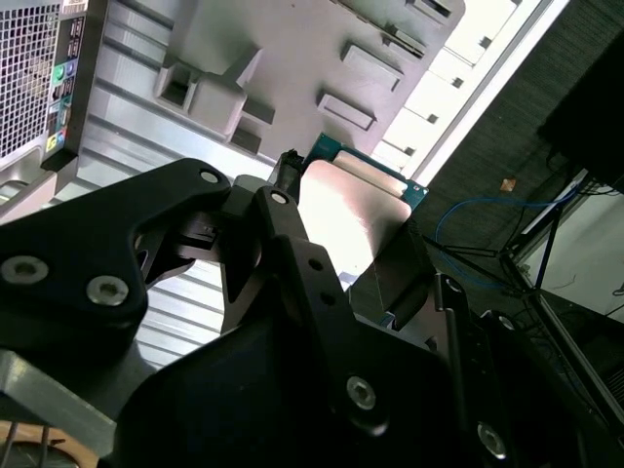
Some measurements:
Q: In this photo, does the surface at 254,31 lie less than 6 inches from the point the shot was taken from?
A: No
Q: distance the surface at 126,172 and the surface at 427,311
A: Close to 15.3 inches.
Q: Tell me the distance from the camera to the surface at 126,172.
A: The camera is 16.2 inches from the surface at 126,172.
Q: dist the surface at 69,162 to the surface at 254,31?
A: About 8.6 inches.
Q: Ranking the surface at 69,162 and the surface at 246,375 by distance from the camera, which comes out farther?
A: Farther: the surface at 69,162
Q: Estimate how far from the lens the surface at 427,311 is.
A: 4.5 inches, roughly.
Q: Please determine how far apart the surface at 246,375 and the surface at 252,295 are.
A: ~1.4 inches
